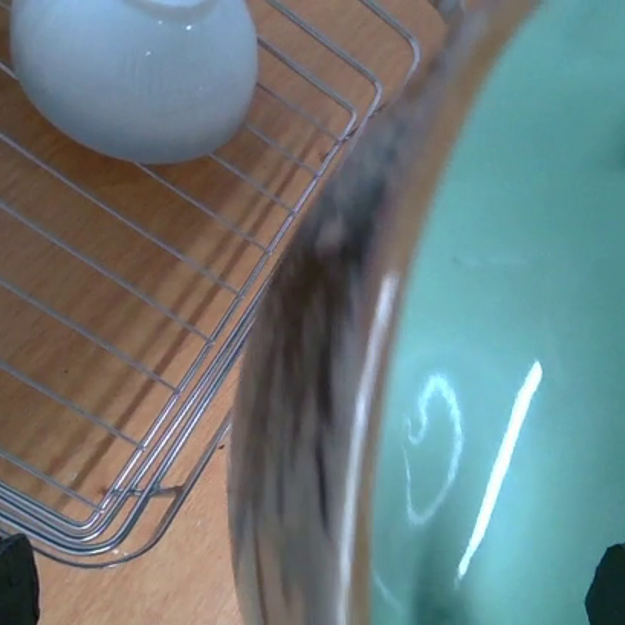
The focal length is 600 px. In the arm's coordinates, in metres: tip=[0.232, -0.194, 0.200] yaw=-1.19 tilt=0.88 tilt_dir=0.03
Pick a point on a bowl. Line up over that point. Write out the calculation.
Bowl: pixel (145, 80)
Where the gripper would land: (147, 580)
Gap right in the image ≈ -0.033 m
Gap up in the image ≈ 0.203 m
Image right, in the arm's axes = (cos(yaw), sin(yaw)) = (cos(-1.19), sin(-1.19)) = (0.372, -0.928)
Image up, in the arm's axes = (-sin(yaw), cos(yaw)) = (0.928, 0.372)
Move = gap right × image right + gap up × image up = -0.033 × (0.372, -0.928) + 0.203 × (0.928, 0.372) = (0.176, 0.106) m
Goal = tip + move = (0.232, -0.194) + (0.176, 0.106) = (0.408, -0.088) m
Distance to move = √(0.176² + 0.106²) = 0.205 m
Lined up already (within 0.02 m)? 0.205 ≥ 0.02, so no
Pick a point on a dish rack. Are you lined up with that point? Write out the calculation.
Dish rack: pixel (43, 301)
Where the gripper would land: (147, 580)
Gap right in the image ≈ -0.062 m
Gap up in the image ≈ 0.123 m
Image right, in the arm's axes = (cos(yaw), sin(yaw)) = (cos(-1.19), sin(-1.19)) = (0.372, -0.928)
Image up, in the arm's axes = (-sin(yaw), cos(yaw)) = (0.928, 0.372)
Move = gap right × image right + gap up × image up = -0.062 × (0.372, -0.928) + 0.123 × (0.928, 0.372) = (0.091, 0.103) m
Goal = tip + move = (0.232, -0.194) + (0.091, 0.103) = (0.323, -0.091) m
Distance to move = √(0.091² + 0.103²) = 0.137 m
Lined up (within 0.02 m)? 0.137 ≥ 0.02, so no
